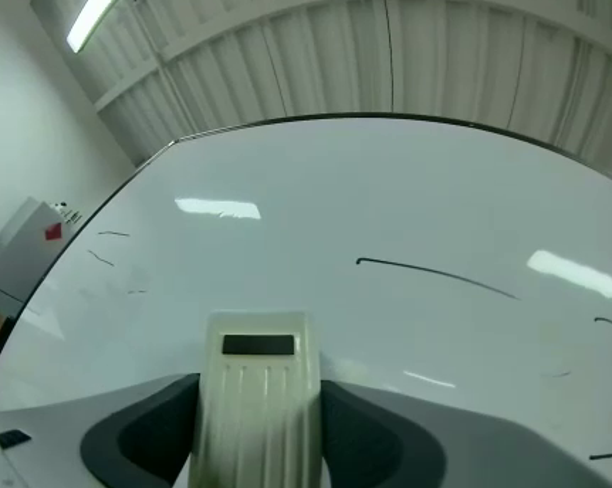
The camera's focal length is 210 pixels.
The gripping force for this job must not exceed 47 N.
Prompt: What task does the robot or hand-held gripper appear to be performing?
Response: It appears to be wiping dark marks off a glossy white board.

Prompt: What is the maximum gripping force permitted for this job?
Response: 47 N

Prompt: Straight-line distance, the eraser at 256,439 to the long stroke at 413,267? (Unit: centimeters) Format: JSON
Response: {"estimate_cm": 13.2}

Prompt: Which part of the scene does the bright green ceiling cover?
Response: The ceiling is not green; it is greyish white.

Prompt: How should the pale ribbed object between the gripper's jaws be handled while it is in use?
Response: Grip it firmly and keep it level.

